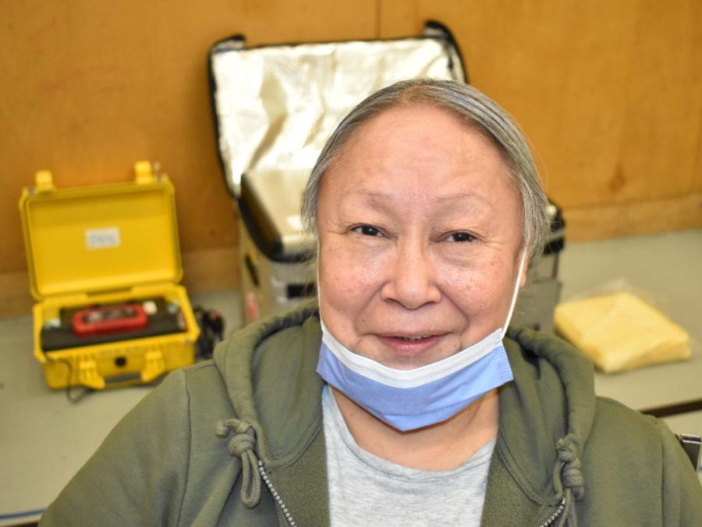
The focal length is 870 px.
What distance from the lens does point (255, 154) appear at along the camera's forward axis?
8.31 feet

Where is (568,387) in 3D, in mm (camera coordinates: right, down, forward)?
(307, 175, 1232)

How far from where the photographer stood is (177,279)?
2.62 m

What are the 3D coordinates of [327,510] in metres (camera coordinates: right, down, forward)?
(-0.03, 0.32, 1.14)

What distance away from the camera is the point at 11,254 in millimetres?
2664

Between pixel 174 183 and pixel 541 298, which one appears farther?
pixel 174 183

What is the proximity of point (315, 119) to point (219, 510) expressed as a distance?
5.37 ft

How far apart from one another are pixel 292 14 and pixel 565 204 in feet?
4.00

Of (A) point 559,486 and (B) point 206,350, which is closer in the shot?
(A) point 559,486

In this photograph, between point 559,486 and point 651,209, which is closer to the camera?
point 559,486

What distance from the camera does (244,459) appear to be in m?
1.13

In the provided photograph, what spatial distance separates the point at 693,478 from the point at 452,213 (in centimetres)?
50

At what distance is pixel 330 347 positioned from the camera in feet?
3.88

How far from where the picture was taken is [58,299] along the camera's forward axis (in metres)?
2.50

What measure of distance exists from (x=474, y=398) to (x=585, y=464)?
0.17 metres

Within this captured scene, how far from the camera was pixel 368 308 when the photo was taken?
44.3 inches

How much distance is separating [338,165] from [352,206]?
0.07 m

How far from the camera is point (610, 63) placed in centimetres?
302

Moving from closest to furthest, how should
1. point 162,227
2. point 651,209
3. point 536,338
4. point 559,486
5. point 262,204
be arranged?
point 559,486, point 536,338, point 262,204, point 162,227, point 651,209

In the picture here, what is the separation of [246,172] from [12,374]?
0.85 m

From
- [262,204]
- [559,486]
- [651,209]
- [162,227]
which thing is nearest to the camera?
[559,486]

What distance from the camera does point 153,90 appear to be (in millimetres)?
2620

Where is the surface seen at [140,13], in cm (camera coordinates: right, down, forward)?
(-61, -72, 253)
